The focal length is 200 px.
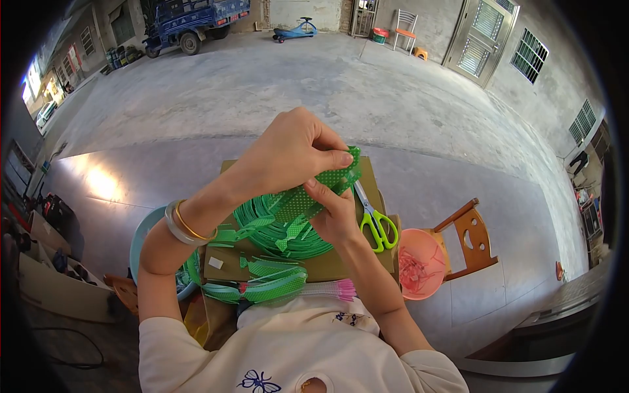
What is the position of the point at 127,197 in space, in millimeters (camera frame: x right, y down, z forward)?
(-1336, 1, 1027)

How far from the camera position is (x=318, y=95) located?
162.6cm

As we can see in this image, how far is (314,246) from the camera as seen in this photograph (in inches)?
15.78

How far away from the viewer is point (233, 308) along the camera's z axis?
41.4cm

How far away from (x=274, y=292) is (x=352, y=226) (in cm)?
23.2

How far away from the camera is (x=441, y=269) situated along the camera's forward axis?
1.817 ft

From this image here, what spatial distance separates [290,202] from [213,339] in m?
0.32

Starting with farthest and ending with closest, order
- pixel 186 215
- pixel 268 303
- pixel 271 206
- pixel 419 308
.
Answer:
pixel 419 308
pixel 268 303
pixel 271 206
pixel 186 215

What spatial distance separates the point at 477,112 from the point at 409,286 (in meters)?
2.70

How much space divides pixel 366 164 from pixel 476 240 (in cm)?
47.6

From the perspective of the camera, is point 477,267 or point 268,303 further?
point 477,267

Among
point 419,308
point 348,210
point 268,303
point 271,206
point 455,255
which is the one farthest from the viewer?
point 455,255

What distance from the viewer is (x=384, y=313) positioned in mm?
294

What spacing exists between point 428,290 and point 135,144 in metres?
2.36

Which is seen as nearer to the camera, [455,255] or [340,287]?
[340,287]

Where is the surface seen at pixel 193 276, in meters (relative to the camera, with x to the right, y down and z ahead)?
(-0.286, 0.195, 0.407)

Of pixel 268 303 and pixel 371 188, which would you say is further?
pixel 371 188

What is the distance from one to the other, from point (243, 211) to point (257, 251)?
94mm

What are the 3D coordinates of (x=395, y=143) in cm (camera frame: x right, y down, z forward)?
(63.4, -39.7, 135.5)

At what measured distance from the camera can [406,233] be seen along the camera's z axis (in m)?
0.68

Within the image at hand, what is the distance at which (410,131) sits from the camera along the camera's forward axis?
145.8cm

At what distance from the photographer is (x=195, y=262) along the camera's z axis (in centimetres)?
43.2

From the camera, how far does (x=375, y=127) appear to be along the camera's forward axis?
4.716 feet
